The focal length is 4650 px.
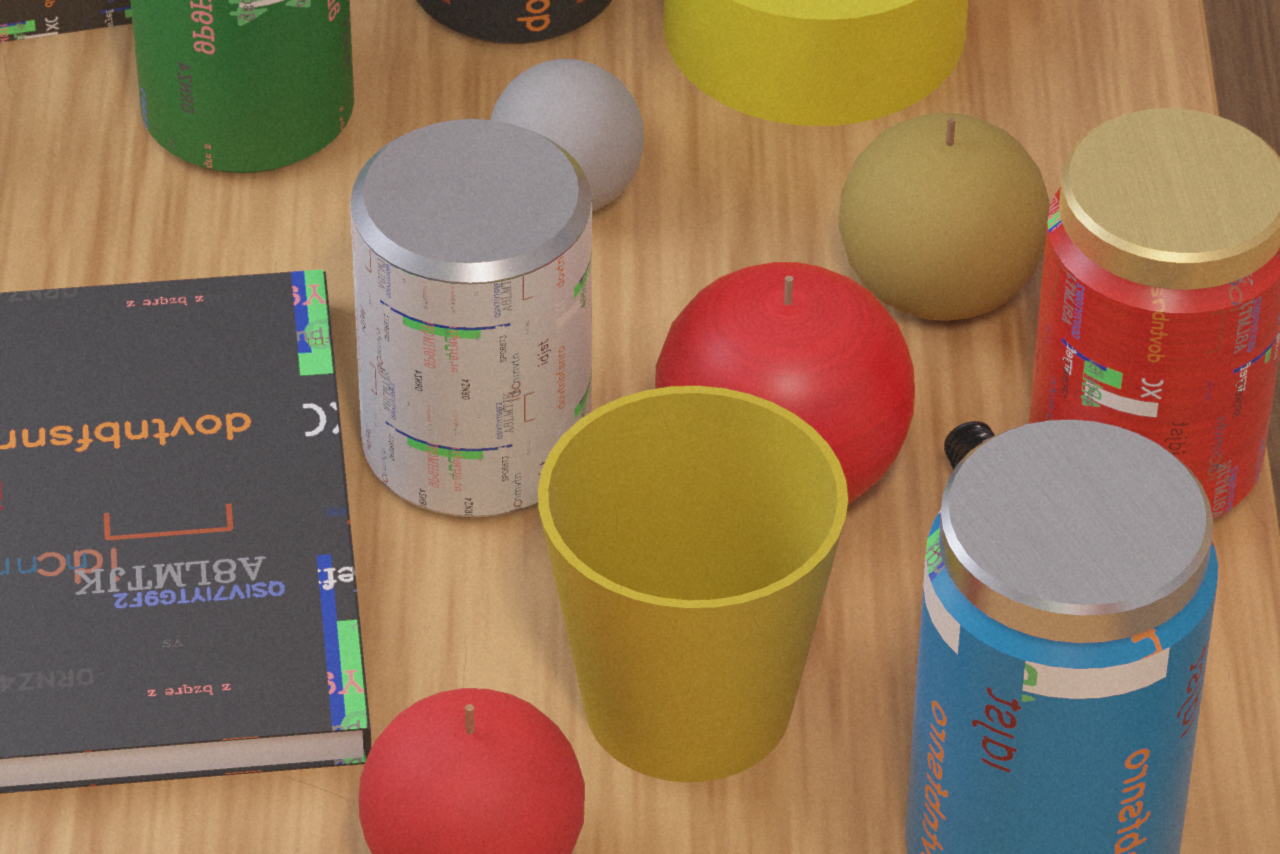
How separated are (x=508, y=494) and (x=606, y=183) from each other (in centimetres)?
13.6

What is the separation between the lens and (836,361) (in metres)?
1.430

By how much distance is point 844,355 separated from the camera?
1.432 meters

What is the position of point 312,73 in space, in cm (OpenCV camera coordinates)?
(-11.0, -11.9, 156.7)

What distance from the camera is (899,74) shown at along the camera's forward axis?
5.272ft

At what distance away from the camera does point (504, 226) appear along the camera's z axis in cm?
141.3

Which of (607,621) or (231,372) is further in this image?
(231,372)

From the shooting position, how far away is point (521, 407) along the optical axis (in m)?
1.443

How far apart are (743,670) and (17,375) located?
0.933 ft

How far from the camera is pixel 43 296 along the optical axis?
1.525 meters

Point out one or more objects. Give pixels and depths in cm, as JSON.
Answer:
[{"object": "can", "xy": [471, 312], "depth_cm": 141.0}, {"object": "jar", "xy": [1061, 647], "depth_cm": 126.5}]

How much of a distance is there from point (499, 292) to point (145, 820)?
191mm

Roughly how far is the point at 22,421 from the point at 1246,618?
392 millimetres

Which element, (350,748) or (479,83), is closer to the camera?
(350,748)

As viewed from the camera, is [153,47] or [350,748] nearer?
[350,748]

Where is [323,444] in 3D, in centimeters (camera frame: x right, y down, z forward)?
(-10.1, 0.6, 147.8)

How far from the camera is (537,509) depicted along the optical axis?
4.860 ft

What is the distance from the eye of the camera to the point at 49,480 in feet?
4.808
